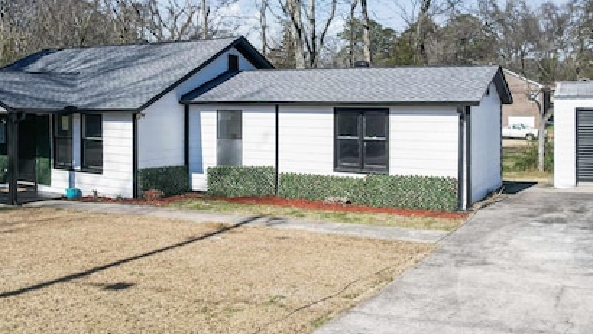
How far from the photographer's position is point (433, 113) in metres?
15.2

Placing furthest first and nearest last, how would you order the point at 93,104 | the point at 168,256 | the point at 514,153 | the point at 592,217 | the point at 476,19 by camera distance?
the point at 476,19, the point at 514,153, the point at 93,104, the point at 592,217, the point at 168,256

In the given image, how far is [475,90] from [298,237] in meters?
6.04

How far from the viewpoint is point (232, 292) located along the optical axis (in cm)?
841

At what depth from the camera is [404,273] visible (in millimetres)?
9406

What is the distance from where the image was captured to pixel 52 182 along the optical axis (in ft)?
58.9

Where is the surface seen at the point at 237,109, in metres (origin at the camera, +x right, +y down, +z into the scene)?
(-1.63, -1.61, 17.62)

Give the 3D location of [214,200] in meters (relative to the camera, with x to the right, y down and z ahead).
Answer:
(-2.19, 0.89, 17.00)

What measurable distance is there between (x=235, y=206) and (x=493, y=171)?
24.3ft

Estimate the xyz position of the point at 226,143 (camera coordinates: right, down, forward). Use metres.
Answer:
(-1.98, -0.65, 17.86)

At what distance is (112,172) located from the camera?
55.1 feet

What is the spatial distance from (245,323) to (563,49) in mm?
46921

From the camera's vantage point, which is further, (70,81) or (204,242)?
(70,81)

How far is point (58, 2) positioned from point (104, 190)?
27.6 meters

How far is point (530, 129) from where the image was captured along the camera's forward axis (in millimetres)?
48517

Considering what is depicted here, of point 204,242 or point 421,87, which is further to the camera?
point 421,87

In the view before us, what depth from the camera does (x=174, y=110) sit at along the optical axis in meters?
17.8

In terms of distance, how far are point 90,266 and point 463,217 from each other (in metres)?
8.23

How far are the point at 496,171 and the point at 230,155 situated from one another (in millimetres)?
7572

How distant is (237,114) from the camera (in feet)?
58.2

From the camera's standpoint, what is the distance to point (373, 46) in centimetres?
5704

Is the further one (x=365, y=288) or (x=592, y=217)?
(x=592, y=217)

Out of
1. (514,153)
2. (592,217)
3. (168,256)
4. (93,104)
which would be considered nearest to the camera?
(168,256)
